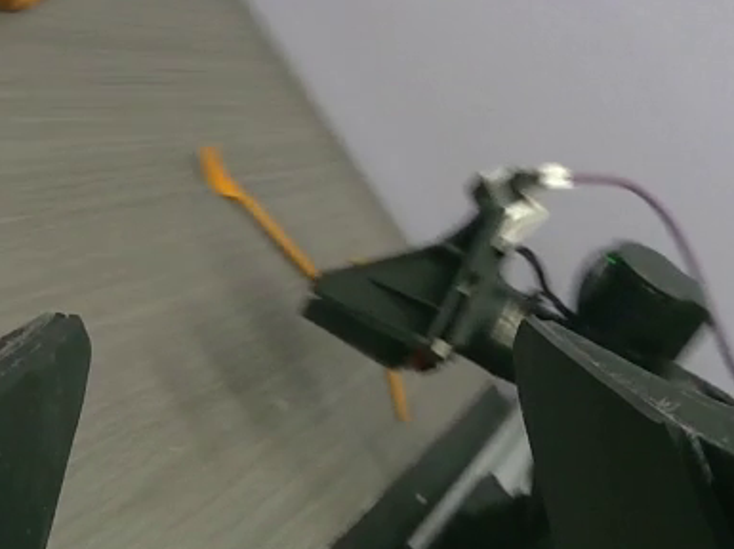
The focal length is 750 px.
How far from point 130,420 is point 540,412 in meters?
0.339

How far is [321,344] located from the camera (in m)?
0.609

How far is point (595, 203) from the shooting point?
2.651 feet

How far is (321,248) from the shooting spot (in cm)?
68.9

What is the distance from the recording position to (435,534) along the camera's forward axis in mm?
586

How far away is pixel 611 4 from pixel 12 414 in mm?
781

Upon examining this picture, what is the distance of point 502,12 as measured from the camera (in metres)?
0.818

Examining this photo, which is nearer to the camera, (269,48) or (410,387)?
(410,387)

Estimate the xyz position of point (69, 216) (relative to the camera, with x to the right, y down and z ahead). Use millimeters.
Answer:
(-194, -38, 473)

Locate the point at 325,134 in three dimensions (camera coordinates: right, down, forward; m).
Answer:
(-0.047, -0.155, 0.818)

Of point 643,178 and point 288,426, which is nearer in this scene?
point 288,426

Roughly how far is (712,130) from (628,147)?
79mm

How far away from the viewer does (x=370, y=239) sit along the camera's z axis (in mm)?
770

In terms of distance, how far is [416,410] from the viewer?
2.171 ft

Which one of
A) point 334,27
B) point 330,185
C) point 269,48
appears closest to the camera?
point 330,185

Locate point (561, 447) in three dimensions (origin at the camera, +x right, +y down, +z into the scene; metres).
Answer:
(0.032, 0.029, 0.128)

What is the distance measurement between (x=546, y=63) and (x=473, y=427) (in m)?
0.391

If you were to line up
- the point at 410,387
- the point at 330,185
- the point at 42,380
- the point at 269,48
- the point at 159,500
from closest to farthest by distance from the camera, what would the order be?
the point at 42,380, the point at 159,500, the point at 410,387, the point at 330,185, the point at 269,48

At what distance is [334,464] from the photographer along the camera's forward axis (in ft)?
1.783

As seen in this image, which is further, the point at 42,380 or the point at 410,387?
the point at 410,387

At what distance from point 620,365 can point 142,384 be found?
37.7 cm

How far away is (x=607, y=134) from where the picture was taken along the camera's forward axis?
2.594 ft

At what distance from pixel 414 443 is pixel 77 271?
31.7 centimetres
